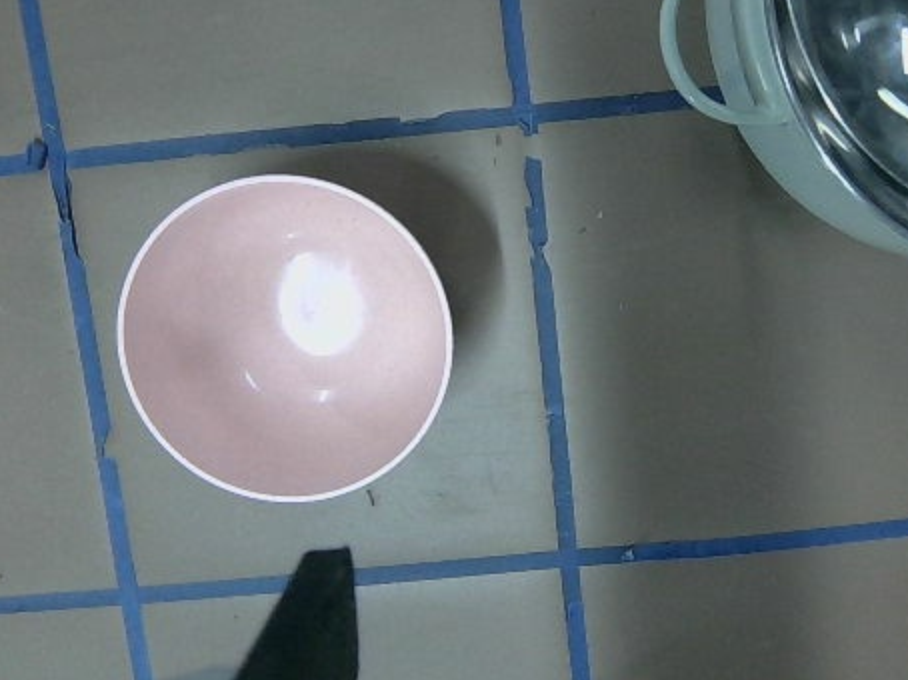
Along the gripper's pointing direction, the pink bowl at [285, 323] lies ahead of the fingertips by 0.31 m.
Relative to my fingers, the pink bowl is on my left.
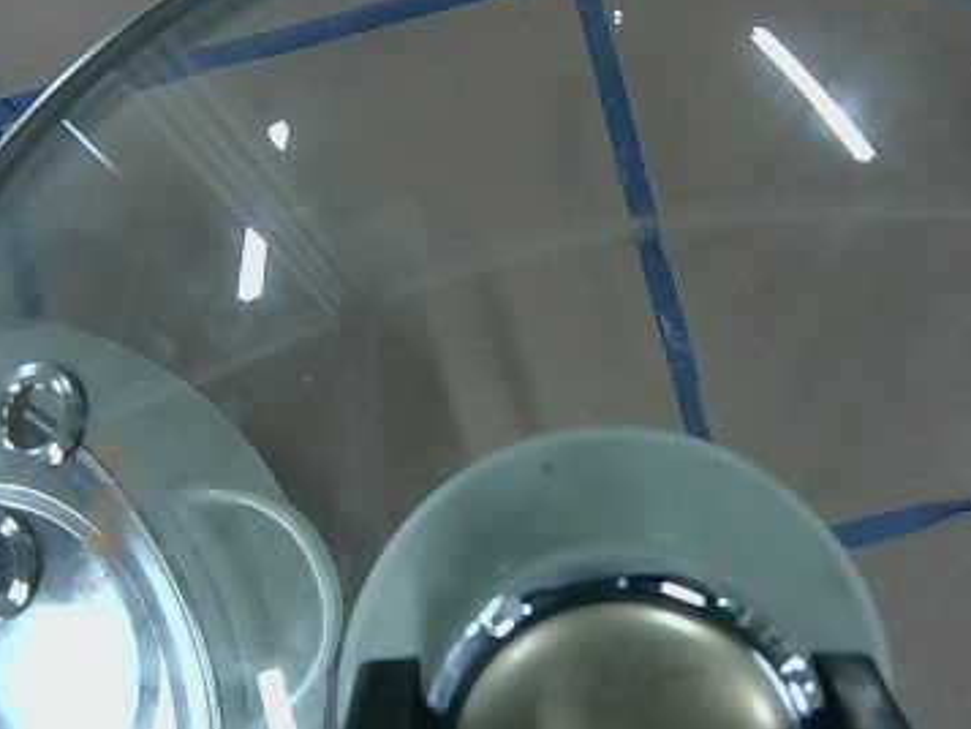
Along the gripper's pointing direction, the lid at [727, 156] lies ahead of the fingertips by 0.32 m.
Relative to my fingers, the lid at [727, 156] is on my right.
